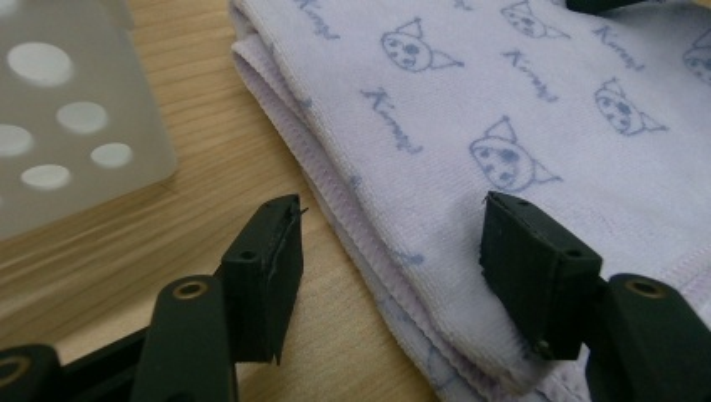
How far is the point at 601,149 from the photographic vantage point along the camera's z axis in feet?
0.407

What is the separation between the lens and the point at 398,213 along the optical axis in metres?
0.099

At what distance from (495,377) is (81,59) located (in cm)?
10.6

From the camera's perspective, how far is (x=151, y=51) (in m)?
0.145

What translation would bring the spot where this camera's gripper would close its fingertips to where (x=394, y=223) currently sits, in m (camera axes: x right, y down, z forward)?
(0.001, -0.001, -0.015)

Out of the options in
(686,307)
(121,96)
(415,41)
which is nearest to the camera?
(686,307)

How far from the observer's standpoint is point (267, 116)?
0.137 metres

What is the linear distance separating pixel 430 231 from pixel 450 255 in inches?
0.42

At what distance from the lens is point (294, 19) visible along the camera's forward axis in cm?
12.5

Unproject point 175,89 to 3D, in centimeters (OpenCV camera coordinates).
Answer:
(-6.8, -4.2, 13.7)

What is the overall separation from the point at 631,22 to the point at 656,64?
26mm

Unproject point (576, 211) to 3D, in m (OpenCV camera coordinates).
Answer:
(0.059, 0.003, 0.096)

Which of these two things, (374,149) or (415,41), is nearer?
(374,149)

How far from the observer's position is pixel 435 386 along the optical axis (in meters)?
0.095

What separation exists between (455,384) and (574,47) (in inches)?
5.45

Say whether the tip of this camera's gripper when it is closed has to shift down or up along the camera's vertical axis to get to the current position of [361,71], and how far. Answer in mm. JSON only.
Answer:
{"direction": "up", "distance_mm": 50}

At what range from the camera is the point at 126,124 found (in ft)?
0.292

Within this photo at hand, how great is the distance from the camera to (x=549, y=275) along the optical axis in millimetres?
66

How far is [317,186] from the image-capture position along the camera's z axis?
116mm

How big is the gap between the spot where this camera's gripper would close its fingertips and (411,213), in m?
0.015

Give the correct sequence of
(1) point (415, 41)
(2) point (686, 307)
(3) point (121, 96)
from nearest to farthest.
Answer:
(2) point (686, 307)
(3) point (121, 96)
(1) point (415, 41)

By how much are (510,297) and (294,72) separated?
8.6 centimetres

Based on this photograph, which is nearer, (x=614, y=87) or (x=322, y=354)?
(x=322, y=354)

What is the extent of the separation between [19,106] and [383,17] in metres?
0.112

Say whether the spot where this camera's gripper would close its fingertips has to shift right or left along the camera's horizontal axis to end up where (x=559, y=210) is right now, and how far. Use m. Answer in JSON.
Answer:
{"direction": "right", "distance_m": 0.044}

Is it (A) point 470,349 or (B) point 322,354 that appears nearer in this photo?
(A) point 470,349

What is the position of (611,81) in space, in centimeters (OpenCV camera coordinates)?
(10.0, -4.7, 14.1)
